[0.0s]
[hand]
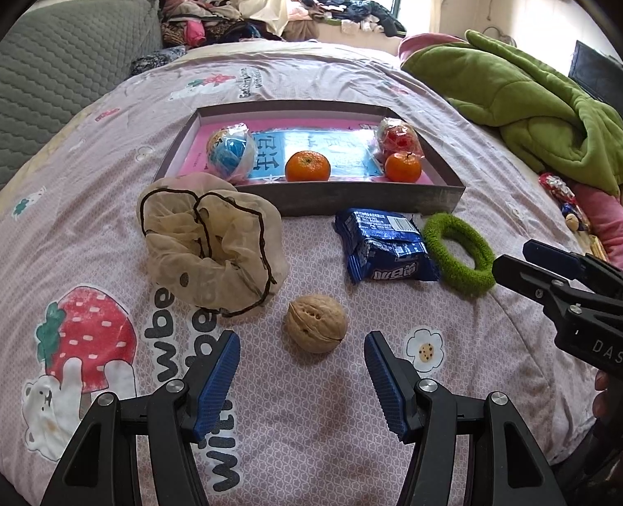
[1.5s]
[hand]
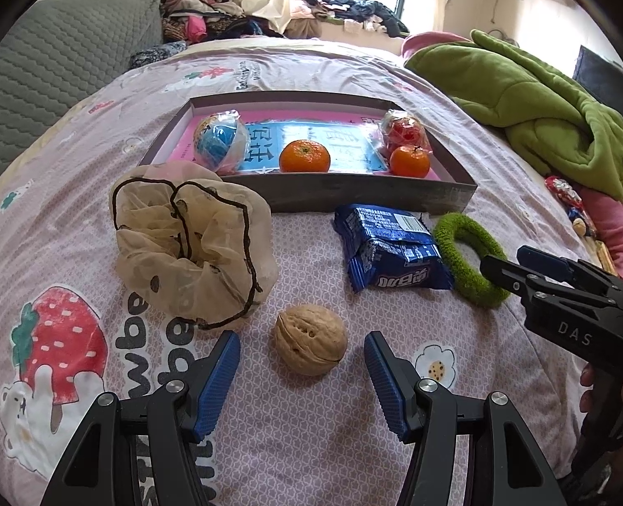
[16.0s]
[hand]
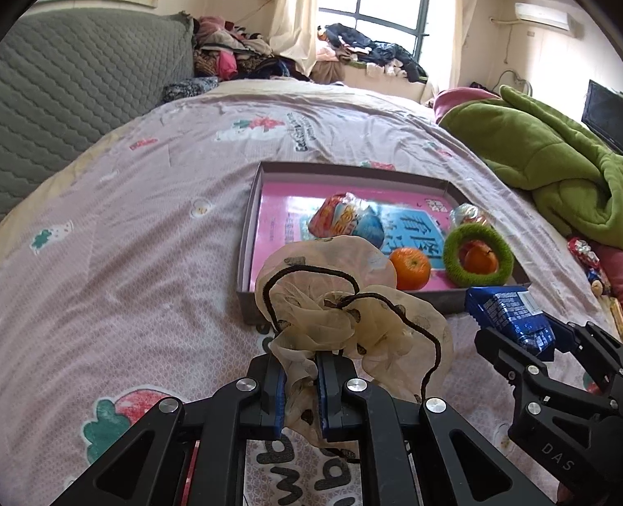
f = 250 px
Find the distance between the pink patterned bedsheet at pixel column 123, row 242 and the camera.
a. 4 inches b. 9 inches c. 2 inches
b.
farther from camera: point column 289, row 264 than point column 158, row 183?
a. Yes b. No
b.
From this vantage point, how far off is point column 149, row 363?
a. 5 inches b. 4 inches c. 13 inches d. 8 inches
a.
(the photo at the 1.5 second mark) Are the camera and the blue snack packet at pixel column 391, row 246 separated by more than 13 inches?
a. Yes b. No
b.
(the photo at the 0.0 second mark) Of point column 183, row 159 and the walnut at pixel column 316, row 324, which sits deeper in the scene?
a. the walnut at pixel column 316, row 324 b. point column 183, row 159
b.
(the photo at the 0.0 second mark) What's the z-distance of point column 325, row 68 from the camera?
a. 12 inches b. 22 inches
b.
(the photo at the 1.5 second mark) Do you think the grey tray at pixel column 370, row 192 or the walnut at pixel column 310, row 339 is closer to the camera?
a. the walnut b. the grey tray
a.
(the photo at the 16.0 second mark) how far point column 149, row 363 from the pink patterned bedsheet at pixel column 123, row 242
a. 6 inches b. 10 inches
a.
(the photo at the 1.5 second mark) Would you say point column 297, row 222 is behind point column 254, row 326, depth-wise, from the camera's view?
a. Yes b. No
a.
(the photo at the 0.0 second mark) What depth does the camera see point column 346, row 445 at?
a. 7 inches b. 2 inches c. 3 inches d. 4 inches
d.
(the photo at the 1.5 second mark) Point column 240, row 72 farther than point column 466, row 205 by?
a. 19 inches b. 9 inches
b.
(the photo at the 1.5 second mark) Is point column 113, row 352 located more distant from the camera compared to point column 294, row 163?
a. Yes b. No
b.
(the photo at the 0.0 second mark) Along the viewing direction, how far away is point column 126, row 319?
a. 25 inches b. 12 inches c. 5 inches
c.
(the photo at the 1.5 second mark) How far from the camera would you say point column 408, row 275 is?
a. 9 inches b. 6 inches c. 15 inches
b.
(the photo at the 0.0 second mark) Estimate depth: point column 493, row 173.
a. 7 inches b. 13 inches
b.
